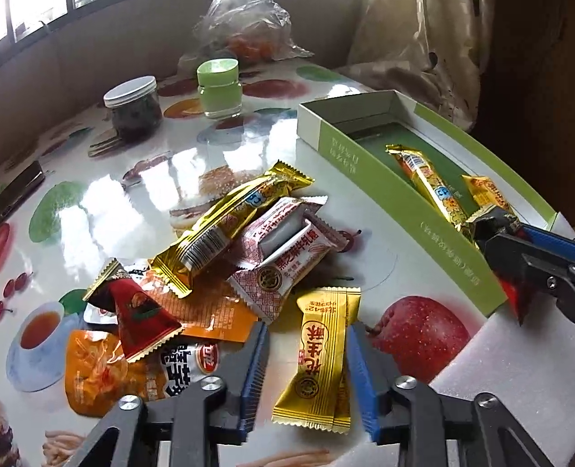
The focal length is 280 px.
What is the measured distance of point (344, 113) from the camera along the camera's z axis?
28.4 centimetres

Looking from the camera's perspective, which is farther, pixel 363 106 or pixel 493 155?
pixel 363 106

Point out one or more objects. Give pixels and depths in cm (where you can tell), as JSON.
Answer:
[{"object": "green jar", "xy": [218, 87], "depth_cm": 28.3}, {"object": "plastic bag", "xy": [244, 24], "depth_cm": 37.5}, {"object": "yellow snack packet", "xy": [321, 354], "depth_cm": 12.1}, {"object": "phone", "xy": [5, 207]}, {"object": "dark jar", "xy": [132, 108], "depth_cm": 27.0}]

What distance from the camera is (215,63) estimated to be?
28.2 centimetres

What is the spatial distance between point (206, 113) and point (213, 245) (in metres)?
0.219

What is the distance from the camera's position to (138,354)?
11.8cm

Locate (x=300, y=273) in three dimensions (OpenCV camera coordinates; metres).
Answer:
(0.008, 0.023, 0.157)

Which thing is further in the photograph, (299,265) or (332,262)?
(332,262)

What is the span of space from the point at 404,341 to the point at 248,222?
0.122 meters

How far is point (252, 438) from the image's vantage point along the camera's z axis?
111 millimetres

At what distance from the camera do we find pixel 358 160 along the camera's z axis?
0.211m

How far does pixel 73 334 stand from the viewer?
133 millimetres

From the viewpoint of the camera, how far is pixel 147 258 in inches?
7.02

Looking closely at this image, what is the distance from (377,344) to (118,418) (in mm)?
135

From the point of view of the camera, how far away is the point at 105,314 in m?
0.144

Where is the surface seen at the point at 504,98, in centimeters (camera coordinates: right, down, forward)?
(67.1, -45.6, 60.6)

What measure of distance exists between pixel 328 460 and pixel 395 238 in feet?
0.506

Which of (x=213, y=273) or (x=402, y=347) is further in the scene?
(x=213, y=273)
